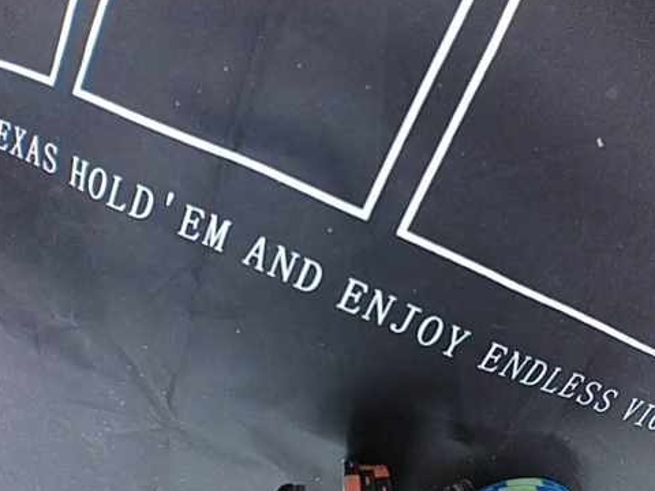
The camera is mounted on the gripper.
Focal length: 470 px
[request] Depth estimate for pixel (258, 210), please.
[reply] ~0.092 m
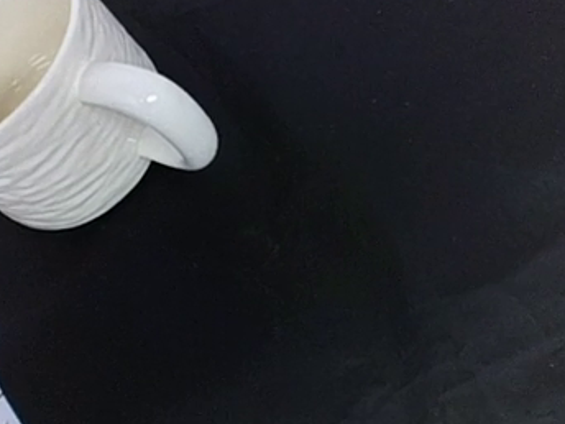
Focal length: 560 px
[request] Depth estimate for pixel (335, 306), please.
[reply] ~0.218 m
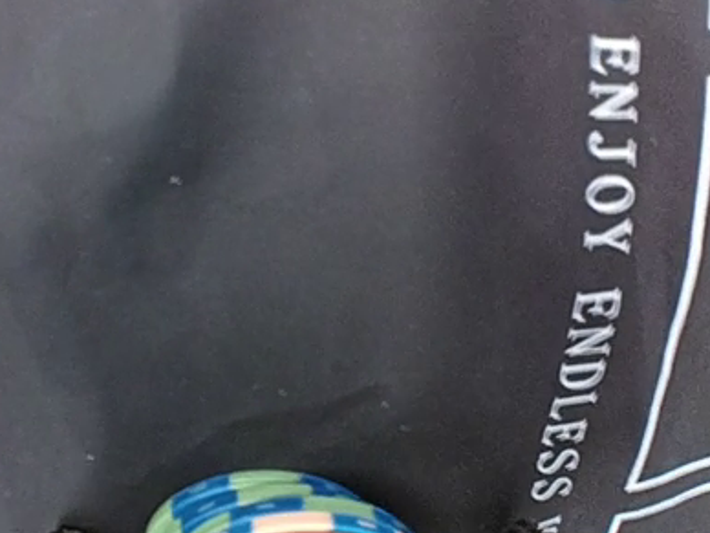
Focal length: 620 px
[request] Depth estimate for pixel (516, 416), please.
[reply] ~0.089 m
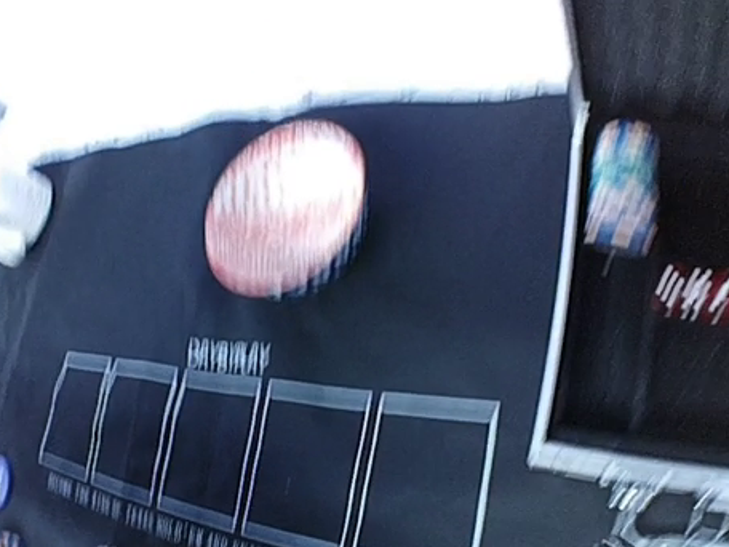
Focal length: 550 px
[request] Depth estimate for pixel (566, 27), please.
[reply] ~0.246 m
